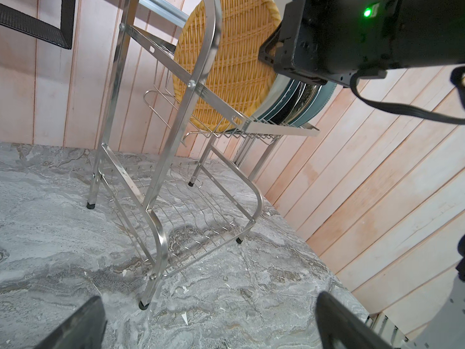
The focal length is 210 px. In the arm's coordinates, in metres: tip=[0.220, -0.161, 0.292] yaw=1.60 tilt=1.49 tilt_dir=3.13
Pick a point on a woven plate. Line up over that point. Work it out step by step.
Woven plate: at (239, 79)
Spot straight below the gripper: below the image
Gap right in the image ≈ 0.021 m
Gap up in the image ≈ 0.265 m
Image right, in the arm's axes = (cos(yaw), sin(yaw)) = (cos(1.60), sin(1.60)) = (-0.029, 1.000)
Image up, in the arm's axes = (-sin(yaw), cos(yaw)) = (-1.000, -0.029)
Move = gap right × image right + gap up × image up = 0.021 × (-0.029, 1.000) + 0.265 × (-1.000, -0.029) = (-0.266, 0.013) m
Goal = tip + move = (0.220, -0.161) + (-0.266, 0.013) = (-0.046, -0.148) m
Length of the move = √((-0.266)² + 0.013²) = 0.266 m
Lined up before the move (within 0.02 m)? 0.266 ≥ 0.02, so no
